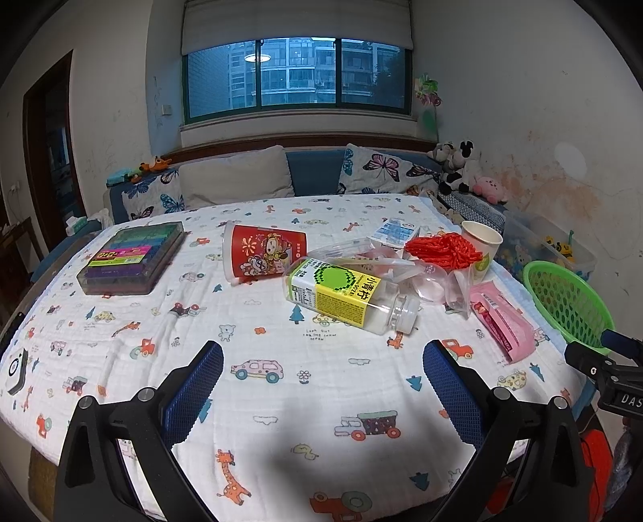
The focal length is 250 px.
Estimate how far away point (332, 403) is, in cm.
20.4
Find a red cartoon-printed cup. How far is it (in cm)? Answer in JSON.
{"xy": [253, 251], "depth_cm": 32.4}
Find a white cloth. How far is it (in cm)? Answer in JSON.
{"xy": [342, 372], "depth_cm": 23.3}
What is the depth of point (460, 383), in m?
0.072
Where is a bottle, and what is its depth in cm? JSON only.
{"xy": [367, 301], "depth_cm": 25.6}
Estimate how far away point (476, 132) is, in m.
1.153
